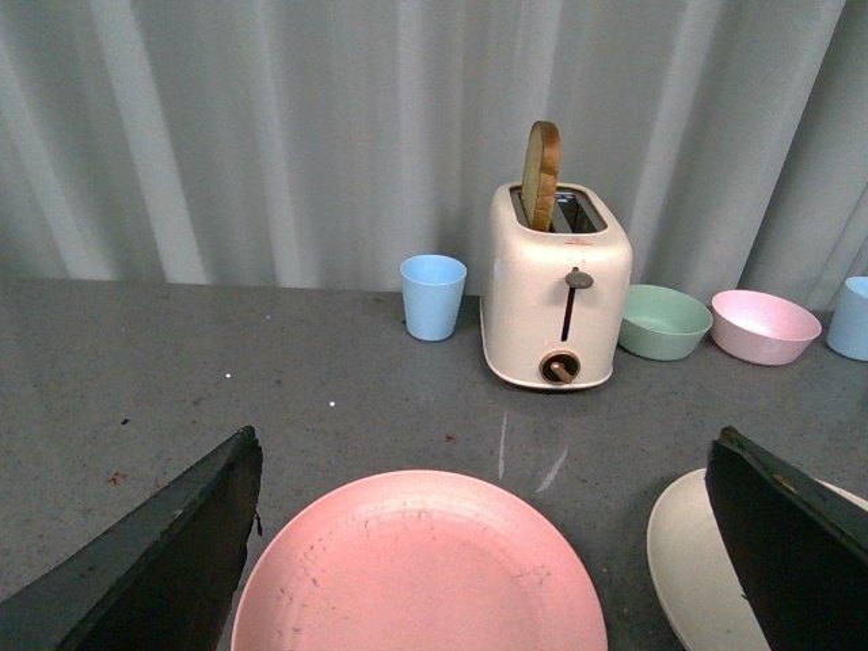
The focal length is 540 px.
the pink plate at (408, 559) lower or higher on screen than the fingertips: Lower
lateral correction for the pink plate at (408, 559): 2.7 cm to the left
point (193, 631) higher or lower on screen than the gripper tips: Lower
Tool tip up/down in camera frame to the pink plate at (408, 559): Down
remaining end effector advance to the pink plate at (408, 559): 18.2 cm
